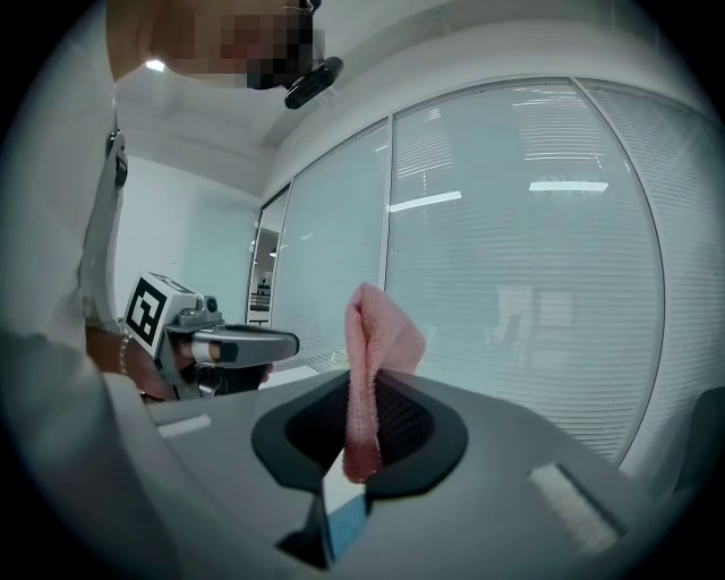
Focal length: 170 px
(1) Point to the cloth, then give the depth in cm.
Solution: <373, 339>, 10.0 cm
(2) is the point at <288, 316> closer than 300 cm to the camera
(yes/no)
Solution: Yes.
